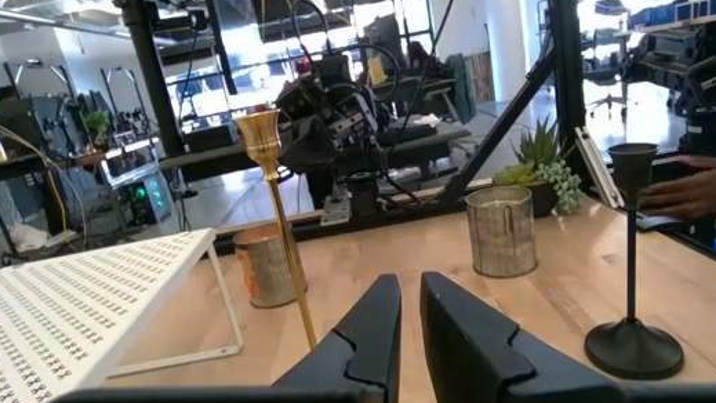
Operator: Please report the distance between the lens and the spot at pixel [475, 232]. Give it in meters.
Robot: 0.528 m
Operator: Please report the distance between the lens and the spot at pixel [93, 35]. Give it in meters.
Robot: 4.606 m
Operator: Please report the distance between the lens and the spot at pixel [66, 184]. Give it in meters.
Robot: 3.871 m
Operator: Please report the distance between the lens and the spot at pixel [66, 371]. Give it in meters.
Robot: 0.227 m
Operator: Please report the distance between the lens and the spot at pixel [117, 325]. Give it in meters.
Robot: 0.268 m
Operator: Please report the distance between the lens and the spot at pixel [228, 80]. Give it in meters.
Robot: 1.010 m
